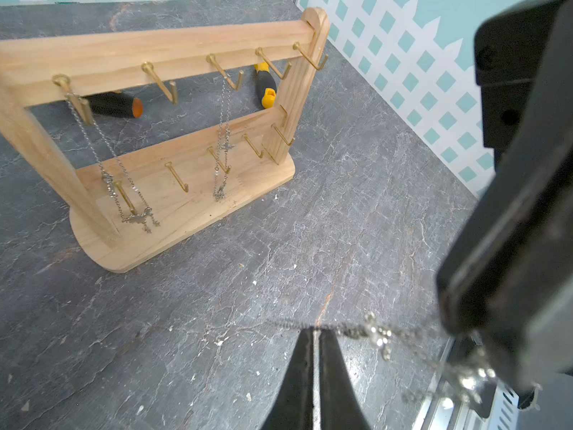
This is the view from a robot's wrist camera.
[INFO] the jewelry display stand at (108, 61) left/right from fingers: Left 11.0 cm.
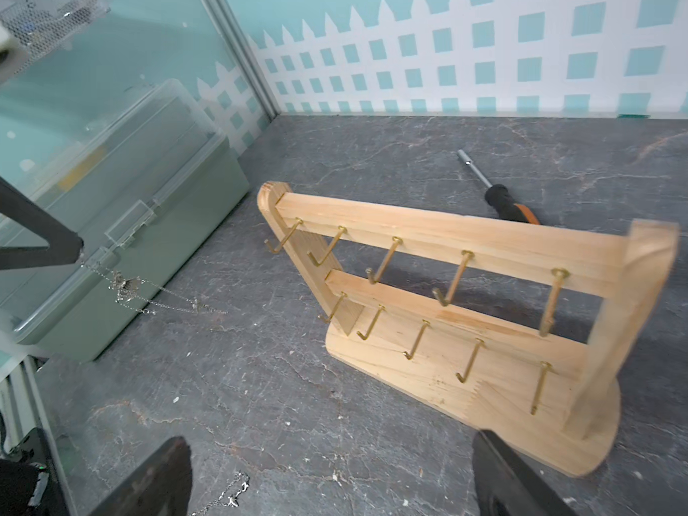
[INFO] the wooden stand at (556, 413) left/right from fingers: Right 17.5 cm.
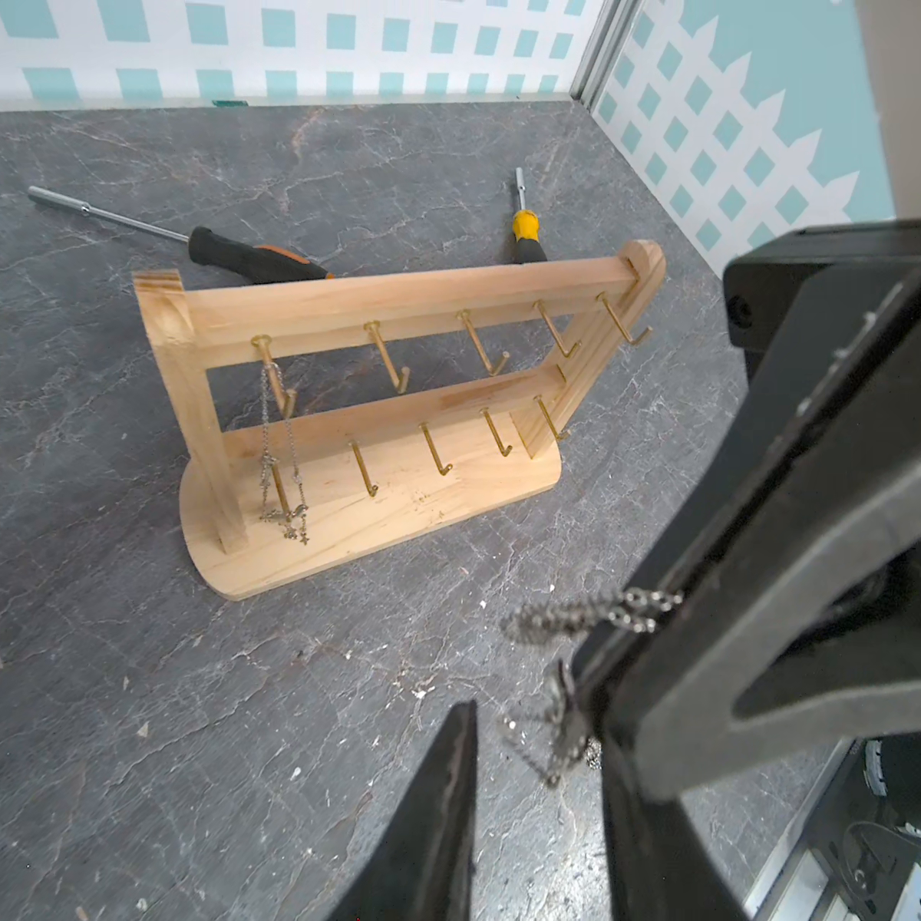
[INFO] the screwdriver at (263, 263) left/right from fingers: Left 19.6 cm.
